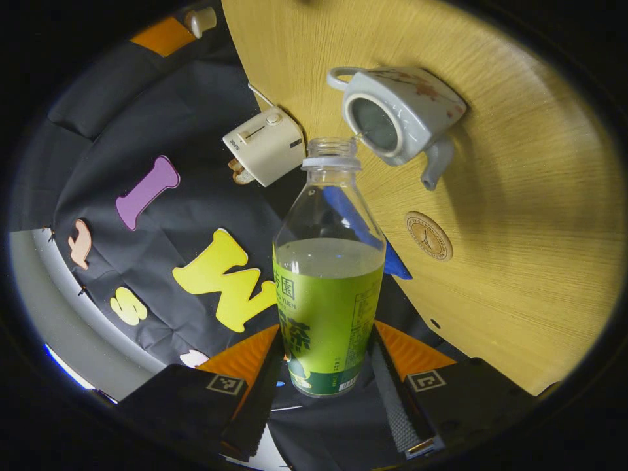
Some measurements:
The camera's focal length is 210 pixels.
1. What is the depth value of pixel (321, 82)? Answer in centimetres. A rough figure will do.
24
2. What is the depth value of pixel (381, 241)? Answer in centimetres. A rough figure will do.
10
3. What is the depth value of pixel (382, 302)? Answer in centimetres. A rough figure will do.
65
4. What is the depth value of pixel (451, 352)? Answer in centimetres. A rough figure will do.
58
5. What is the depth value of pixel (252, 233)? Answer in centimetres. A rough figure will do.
59
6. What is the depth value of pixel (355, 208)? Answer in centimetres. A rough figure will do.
10
